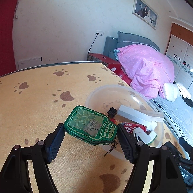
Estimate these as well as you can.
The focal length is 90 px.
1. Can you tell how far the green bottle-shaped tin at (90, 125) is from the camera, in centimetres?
Estimated at 10.7 centimetres.
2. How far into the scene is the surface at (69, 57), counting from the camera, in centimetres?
137.9 centimetres or so.
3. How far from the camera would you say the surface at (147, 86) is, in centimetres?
Roughly 99.7 centimetres from the viewpoint.
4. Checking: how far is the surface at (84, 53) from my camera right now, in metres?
Estimated at 1.447 metres.
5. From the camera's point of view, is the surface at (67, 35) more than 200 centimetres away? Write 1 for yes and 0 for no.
0
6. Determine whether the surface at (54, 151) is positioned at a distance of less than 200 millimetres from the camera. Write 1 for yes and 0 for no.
1
